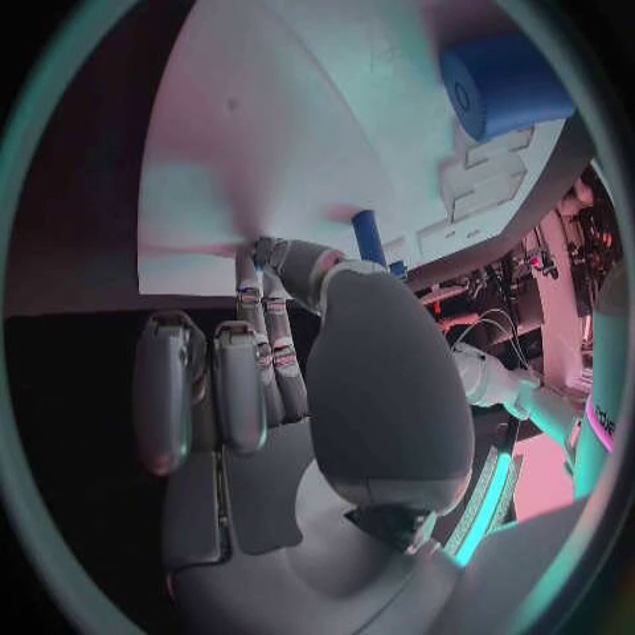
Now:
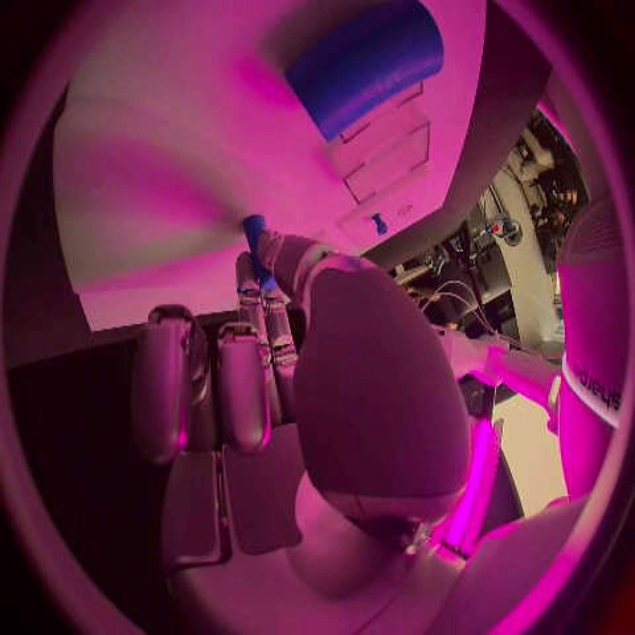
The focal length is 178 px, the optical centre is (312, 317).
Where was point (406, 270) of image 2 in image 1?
[441, 288]
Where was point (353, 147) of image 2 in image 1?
[470, 174]
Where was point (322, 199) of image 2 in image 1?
[418, 209]
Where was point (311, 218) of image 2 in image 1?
[401, 225]
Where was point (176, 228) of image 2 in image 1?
[286, 196]
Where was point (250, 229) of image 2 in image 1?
[360, 221]
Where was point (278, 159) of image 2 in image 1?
[407, 161]
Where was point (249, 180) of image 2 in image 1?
[375, 172]
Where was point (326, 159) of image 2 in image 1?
[438, 174]
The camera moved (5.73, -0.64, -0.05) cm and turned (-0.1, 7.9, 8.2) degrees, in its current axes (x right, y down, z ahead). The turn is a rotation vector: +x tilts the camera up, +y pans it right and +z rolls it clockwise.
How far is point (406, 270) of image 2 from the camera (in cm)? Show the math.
In image 1: (441, 288)
Lens distortion: too large to triangulate
Depth by eye: about 152.1 cm
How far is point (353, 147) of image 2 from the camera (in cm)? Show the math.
In image 1: (470, 174)
Lens distortion: too large to triangulate
Depth by eye: about 8.9 cm
